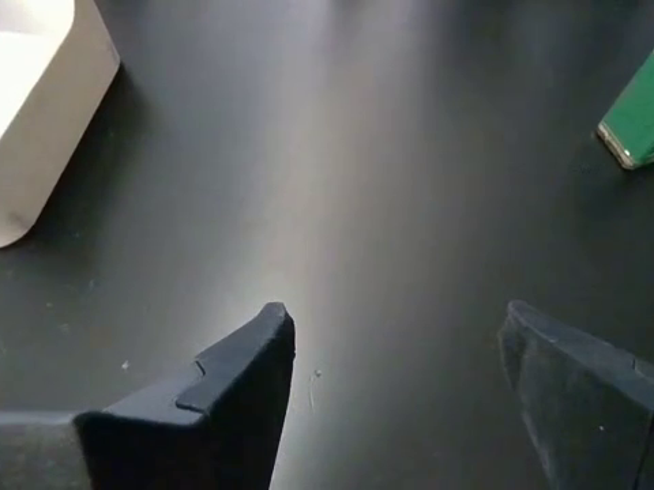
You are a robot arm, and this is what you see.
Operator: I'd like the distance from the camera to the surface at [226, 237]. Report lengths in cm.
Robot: 29.1 cm
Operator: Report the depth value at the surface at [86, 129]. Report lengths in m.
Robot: 0.336 m
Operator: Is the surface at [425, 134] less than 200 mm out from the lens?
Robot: no
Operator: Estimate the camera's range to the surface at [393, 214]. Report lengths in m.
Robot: 0.291 m
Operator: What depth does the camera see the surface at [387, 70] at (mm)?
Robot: 348 mm
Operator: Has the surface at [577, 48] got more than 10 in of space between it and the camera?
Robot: yes
